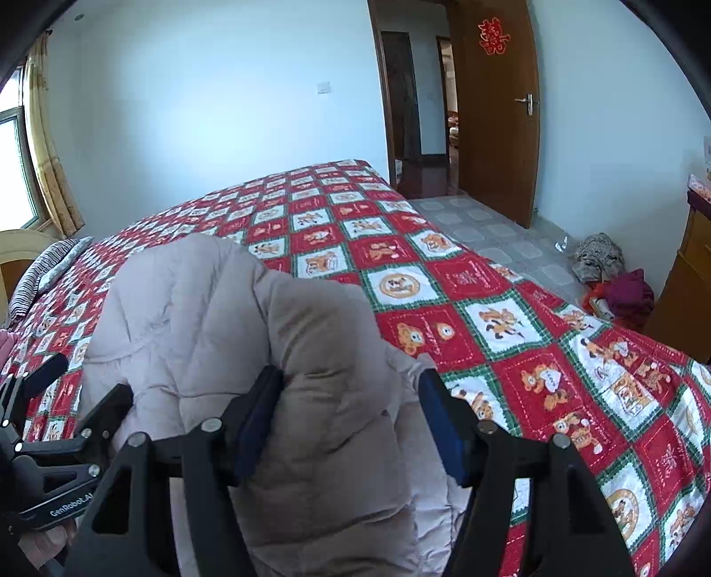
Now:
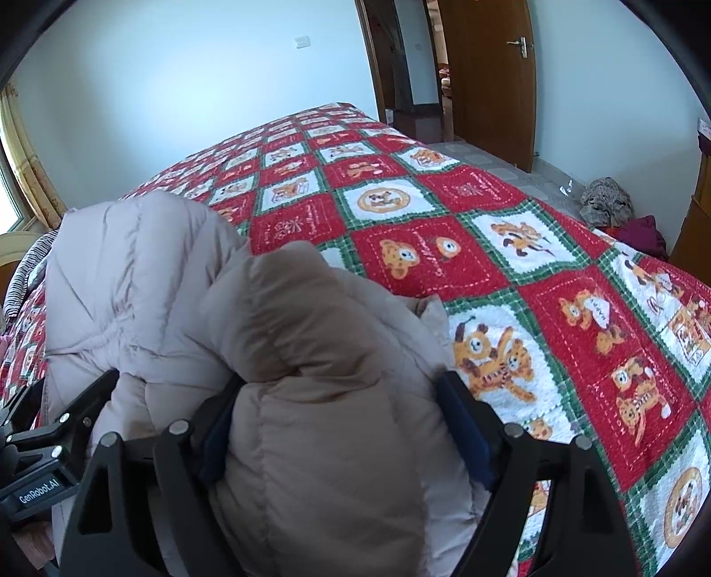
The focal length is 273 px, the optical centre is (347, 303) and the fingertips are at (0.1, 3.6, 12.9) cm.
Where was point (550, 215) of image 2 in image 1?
[527, 302]
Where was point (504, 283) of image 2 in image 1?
[482, 360]
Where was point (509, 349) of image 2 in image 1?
[479, 406]
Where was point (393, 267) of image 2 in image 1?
[406, 346]
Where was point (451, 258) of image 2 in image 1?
[446, 340]
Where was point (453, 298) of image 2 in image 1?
[445, 371]
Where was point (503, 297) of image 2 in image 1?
[480, 370]
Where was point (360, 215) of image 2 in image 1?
[381, 299]
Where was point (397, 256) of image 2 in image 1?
[409, 338]
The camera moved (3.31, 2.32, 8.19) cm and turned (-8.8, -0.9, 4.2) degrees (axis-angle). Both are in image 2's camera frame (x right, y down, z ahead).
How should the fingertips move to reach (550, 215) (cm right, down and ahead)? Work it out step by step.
In image 1: (527, 302)
Lens distortion: too large to triangulate
Estimated depth ≈ 20.1 cm
Right of the camera ≈ 19.9 cm
Down from the camera ≈ -8.6 cm
From the fingertips = (right, down, depth) - fingertips = (19.9, -8.6, 20.1) - (0.1, 3.6, 12.9) = (19.8, -12.2, 7.2) cm
Between the fingers? no
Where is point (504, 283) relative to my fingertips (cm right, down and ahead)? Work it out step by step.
In image 1: (482, 360)
Lens distortion: too large to triangulate
Estimated depth ≈ 16.4 cm
Right of the camera ≈ 10.7 cm
Down from the camera ≈ -1.4 cm
From the fingertips = (right, down, depth) - fingertips = (10.7, -1.4, 16.4) - (0.1, 3.6, 12.9) = (10.6, -5.0, 3.5) cm
Between the fingers? no
